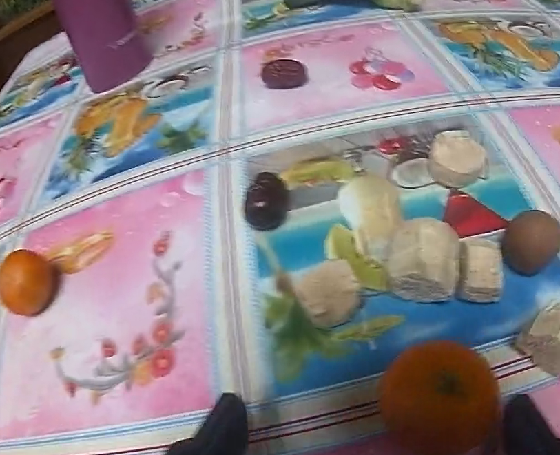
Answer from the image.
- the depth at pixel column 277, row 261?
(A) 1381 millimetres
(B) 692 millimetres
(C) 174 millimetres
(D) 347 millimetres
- C
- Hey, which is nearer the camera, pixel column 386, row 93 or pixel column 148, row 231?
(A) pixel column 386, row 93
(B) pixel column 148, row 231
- B
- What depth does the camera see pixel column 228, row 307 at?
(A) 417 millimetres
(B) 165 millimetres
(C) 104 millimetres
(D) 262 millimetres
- B
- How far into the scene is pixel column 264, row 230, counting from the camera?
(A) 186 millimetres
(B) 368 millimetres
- A
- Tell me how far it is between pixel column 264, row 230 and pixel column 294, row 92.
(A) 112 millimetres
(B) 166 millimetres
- A
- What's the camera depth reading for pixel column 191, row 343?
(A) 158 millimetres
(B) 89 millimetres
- A
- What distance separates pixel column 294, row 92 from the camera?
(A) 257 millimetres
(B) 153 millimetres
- A
